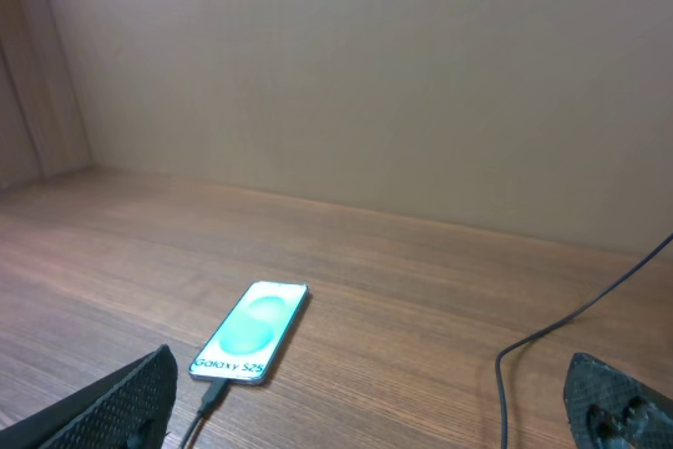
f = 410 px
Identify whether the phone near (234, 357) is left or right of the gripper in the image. Left.
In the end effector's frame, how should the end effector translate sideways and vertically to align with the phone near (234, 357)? Left by 123 mm; down by 186 mm.
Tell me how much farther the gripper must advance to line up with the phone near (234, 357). 204 mm.
